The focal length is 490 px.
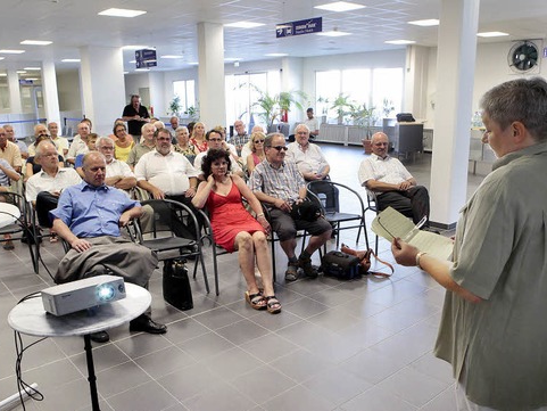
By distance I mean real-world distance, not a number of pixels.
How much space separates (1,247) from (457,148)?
5354 millimetres

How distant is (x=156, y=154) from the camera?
5224 millimetres

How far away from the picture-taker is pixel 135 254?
3320mm

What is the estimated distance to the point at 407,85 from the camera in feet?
47.4

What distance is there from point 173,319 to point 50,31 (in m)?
8.94

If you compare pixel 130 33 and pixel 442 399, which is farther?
pixel 130 33

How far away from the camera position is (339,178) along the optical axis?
9558 millimetres

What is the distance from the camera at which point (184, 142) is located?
6.31 metres

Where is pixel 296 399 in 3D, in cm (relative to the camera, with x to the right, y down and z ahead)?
(12, 101, 255)

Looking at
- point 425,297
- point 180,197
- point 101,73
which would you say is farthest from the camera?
point 101,73

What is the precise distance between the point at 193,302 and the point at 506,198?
3.00 meters

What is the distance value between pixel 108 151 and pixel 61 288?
12.1 feet

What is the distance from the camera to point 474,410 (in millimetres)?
1477

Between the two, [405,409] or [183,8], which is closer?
[405,409]

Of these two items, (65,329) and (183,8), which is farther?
(183,8)

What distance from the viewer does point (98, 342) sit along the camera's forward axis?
3.22 metres

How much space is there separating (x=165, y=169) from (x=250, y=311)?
2126 mm

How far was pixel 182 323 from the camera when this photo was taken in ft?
11.4

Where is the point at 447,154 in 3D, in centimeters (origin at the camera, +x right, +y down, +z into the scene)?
(207, -61, 572)

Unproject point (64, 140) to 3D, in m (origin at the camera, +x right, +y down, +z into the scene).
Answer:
(-3.38, -1.05, 8.02)

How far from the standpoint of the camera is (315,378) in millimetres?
2737

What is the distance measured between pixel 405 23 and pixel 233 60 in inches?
443

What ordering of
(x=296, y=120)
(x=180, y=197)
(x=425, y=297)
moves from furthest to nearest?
(x=296, y=120)
(x=180, y=197)
(x=425, y=297)
